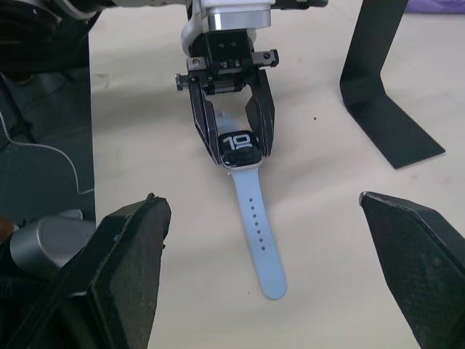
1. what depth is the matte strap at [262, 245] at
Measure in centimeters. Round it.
23
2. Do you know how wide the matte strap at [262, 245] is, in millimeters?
20
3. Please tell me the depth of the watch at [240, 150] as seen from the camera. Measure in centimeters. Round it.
23
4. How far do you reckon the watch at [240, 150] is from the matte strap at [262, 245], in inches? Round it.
3
